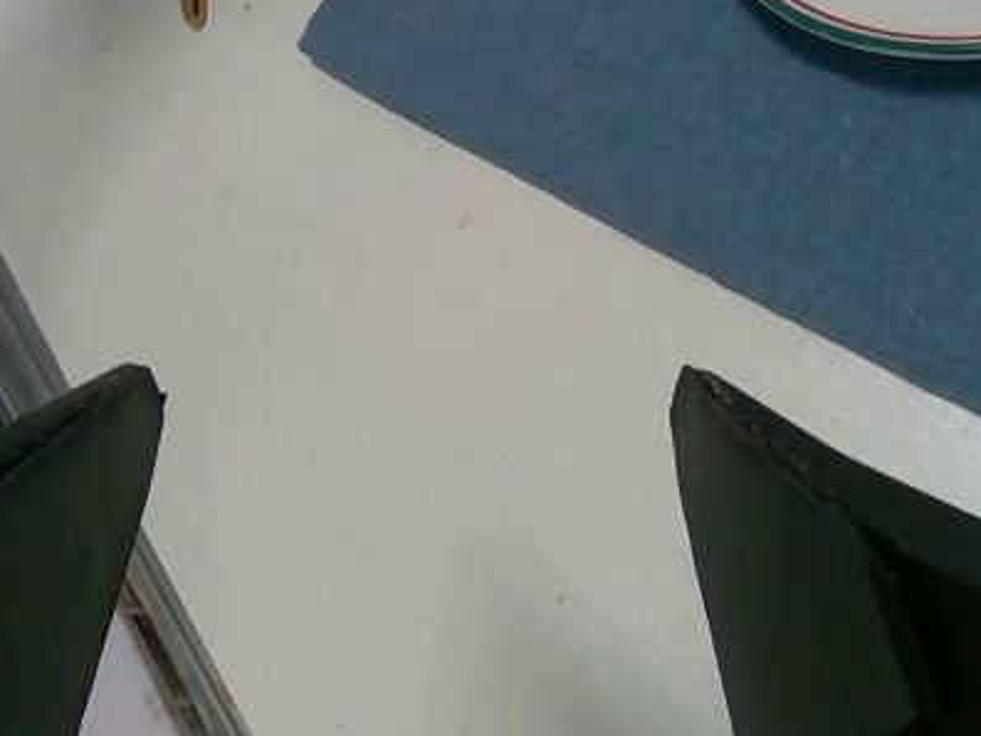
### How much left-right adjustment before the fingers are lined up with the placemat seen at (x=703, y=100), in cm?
Right 9.0 cm

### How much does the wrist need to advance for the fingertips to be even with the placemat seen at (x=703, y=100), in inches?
6.9 in

